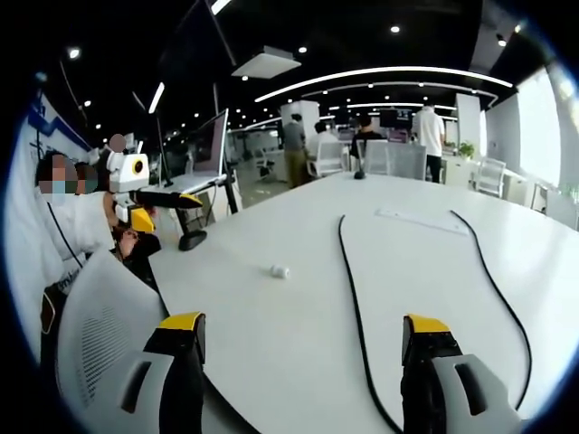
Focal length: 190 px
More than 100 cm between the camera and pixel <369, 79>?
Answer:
yes
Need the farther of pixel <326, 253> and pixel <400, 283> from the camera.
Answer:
pixel <326, 253>
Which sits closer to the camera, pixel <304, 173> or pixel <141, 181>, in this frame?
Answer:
pixel <141, 181>
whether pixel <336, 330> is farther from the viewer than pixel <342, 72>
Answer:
no
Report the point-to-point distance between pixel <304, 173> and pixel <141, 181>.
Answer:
around 339.5 cm
